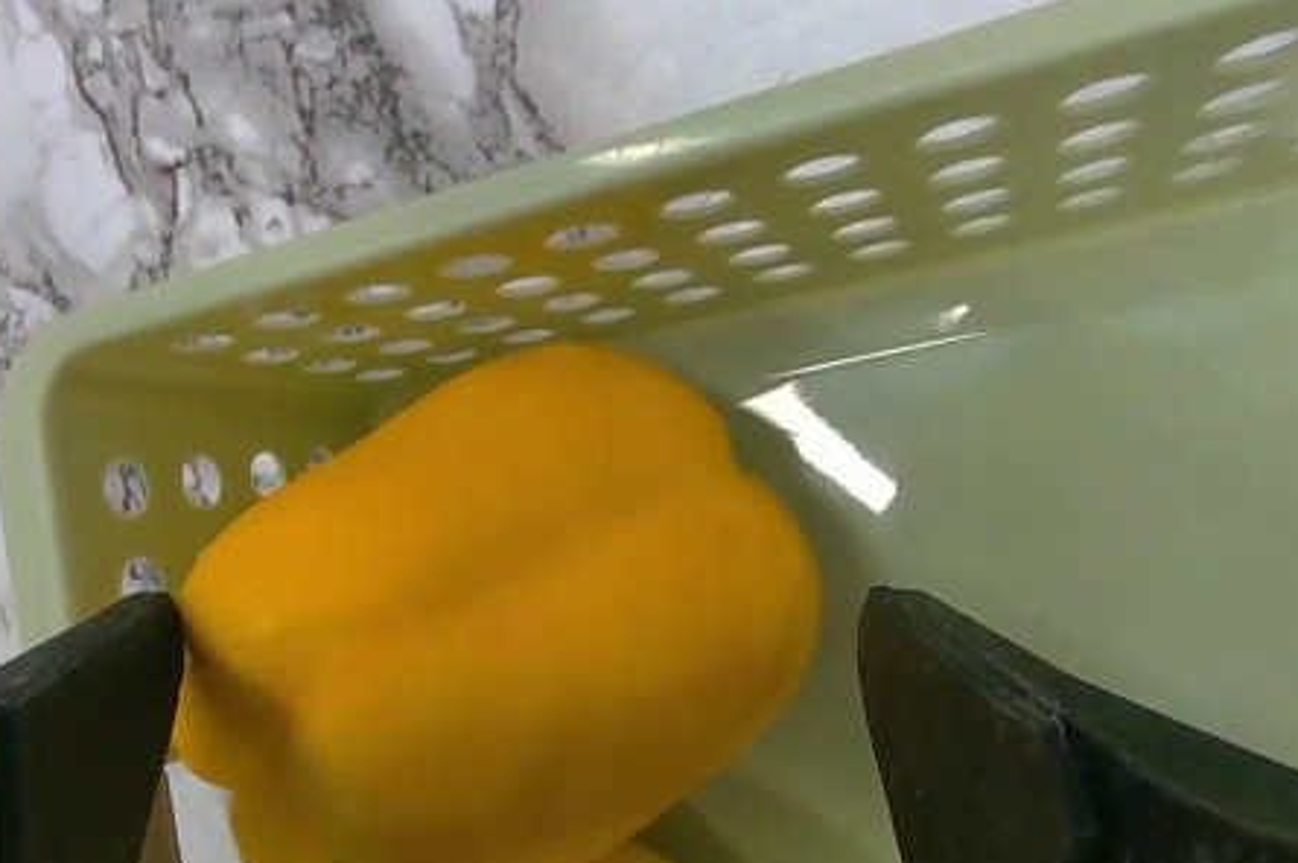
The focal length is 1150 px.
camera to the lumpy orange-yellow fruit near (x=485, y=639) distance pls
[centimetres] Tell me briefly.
Depth: 13.9 cm.
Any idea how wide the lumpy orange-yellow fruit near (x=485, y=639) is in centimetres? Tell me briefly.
Close to 8.5 cm.
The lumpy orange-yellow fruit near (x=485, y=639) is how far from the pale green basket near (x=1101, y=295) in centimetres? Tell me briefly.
Around 11.1 cm.
